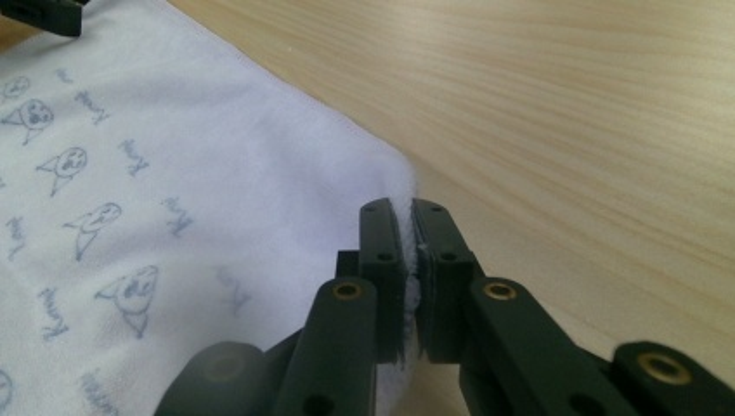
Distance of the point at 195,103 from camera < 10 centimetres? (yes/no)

No

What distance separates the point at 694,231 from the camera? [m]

0.123 metres

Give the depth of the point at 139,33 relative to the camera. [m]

0.247 metres

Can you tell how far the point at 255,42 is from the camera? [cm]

22.4 centimetres

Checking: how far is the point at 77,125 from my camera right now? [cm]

20.5 centimetres

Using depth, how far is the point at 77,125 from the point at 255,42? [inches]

4.3 inches

